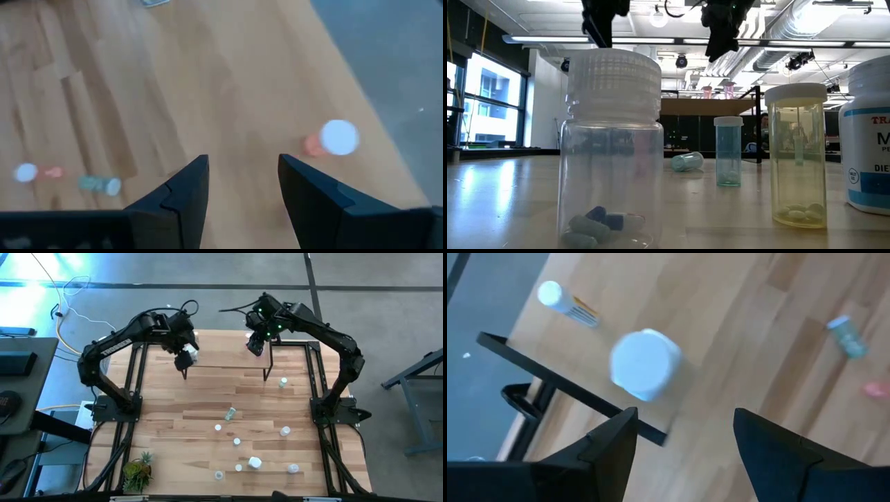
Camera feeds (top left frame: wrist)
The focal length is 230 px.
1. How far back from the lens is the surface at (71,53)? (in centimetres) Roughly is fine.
43 centimetres
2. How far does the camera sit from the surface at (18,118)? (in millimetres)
410 millimetres
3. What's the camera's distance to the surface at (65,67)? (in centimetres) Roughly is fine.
42 centimetres
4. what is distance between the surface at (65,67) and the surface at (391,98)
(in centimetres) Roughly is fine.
143 centimetres
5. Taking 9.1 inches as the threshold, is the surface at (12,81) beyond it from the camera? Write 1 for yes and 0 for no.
1
